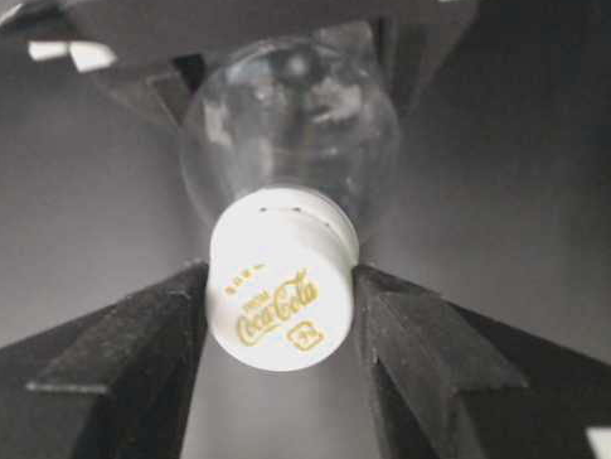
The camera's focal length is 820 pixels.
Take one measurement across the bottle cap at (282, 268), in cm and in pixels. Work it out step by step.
Real span ~ 3.9 cm
Edges: (274, 370), (290, 188)
Span in pixels = sqrt((290 - 274)**2 + (370 - 188)**2) = 183 px
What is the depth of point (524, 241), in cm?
37.4
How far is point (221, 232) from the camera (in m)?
0.168
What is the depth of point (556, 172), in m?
0.358
